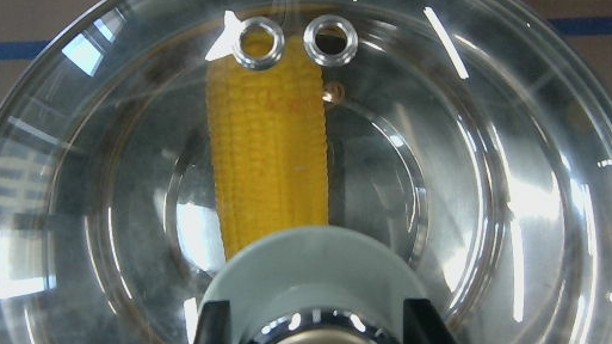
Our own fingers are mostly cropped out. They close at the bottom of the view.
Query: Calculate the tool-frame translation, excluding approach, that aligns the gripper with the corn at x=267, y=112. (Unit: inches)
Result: The gripper should go 0.6 inches to the left and 2.3 inches up.
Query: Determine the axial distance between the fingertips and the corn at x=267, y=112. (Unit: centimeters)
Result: Something like 6.5 centimeters.
